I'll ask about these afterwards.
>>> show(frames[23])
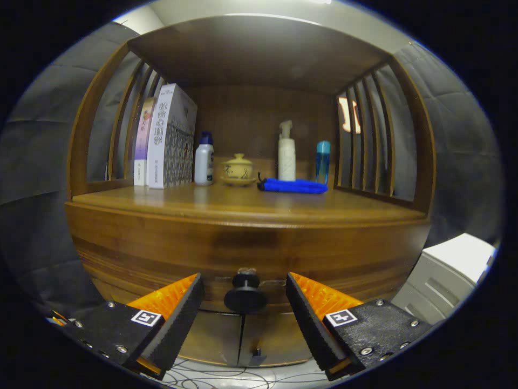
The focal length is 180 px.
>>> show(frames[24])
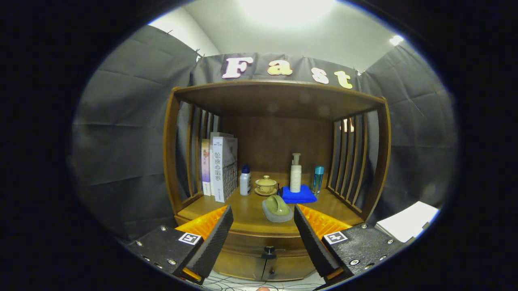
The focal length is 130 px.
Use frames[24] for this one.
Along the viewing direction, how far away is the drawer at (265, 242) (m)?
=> 0.252 m
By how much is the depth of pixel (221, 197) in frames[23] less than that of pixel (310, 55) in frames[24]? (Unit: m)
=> 0.778 m
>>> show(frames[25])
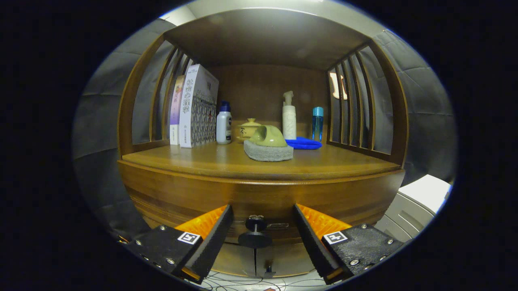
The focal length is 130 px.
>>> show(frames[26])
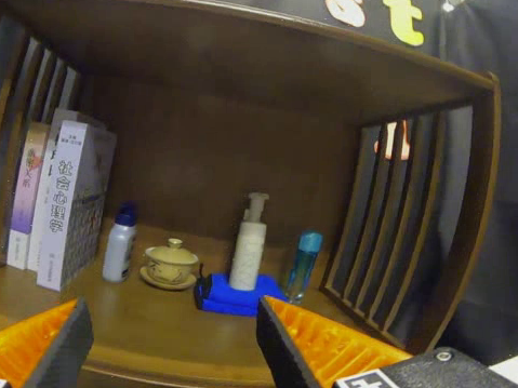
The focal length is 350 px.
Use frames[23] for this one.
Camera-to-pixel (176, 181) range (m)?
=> 0.357 m
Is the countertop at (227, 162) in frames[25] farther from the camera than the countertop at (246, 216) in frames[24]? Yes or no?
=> no
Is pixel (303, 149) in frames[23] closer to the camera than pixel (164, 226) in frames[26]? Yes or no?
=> yes
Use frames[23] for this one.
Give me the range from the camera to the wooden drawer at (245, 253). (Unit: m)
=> 0.170 m
